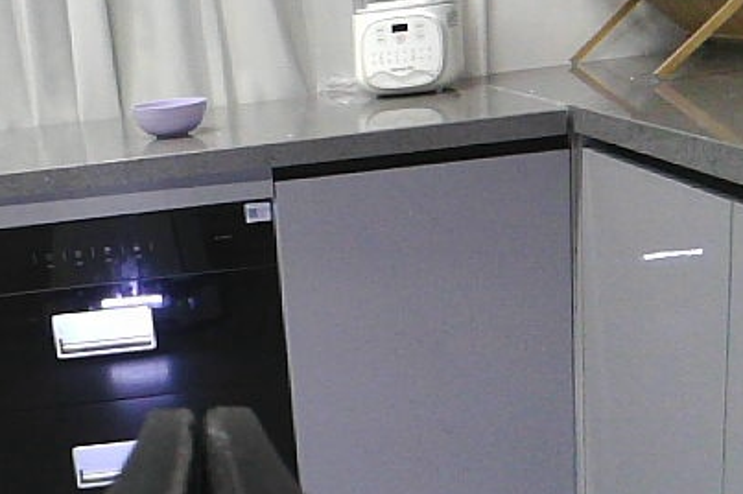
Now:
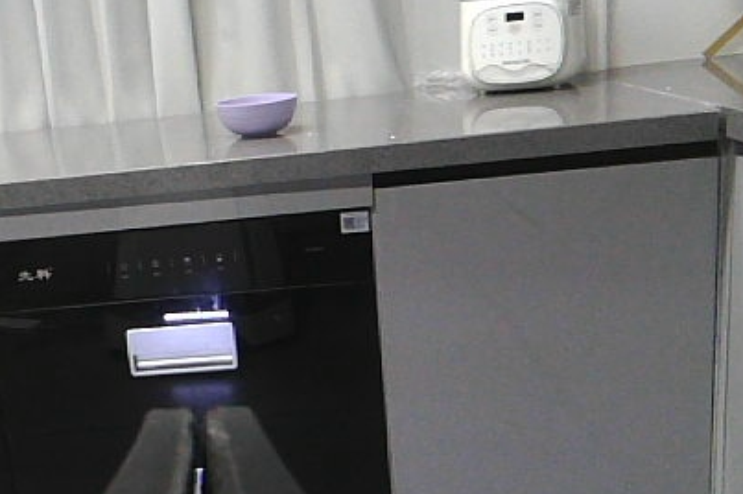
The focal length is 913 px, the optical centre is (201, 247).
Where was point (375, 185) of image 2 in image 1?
[274, 178]
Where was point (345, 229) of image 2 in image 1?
[250, 219]
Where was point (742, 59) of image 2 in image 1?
[604, 65]
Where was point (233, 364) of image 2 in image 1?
[151, 344]
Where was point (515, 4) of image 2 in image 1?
[399, 17]
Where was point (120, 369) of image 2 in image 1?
[47, 353]
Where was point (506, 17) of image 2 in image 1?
[391, 28]
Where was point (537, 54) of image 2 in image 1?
[420, 61]
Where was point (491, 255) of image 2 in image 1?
[378, 239]
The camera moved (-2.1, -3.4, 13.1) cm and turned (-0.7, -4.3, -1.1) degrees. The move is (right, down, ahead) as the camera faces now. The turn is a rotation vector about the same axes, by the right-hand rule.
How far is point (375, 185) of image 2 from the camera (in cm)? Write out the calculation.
Same point in image 1: (274, 178)
Lens distortion: small
Without the rotation = (274, 178) rotated by (0.7, 4.3, 1.1) degrees = (345, 168)
Shift in x = 345 - 375 = -30 px
Pixels from centre = 345 - 201 = 144 px
Depth = (focal length * move right - pixels from centre * move ahead) / shift = (913 * (-2.1) - 144 * 13.1) / (-30) = (-1917.3 - 1886.4) / (-30) = -3803.7 / (-30) = 126.8 cm
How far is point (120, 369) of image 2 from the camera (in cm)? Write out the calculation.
Same point in image 1: (47, 353)
Lens distortion: small
Without the rotation = (47, 353) rotated by (0.7, 4.3, 1.1) degrees = (115, 338)
Shift in y = 338 - 369 = -31 px
Pixels from centre = 338 - 247 = 91 px
Depth = (focal length * move down - pixels from centre * move ahead) / shift = (913 * (-3.4) - 91 * 13.1) / (-31) = (-3104.2 - 1192.1) / (-31) = -4296.3 / (-31) = 138.6 cm
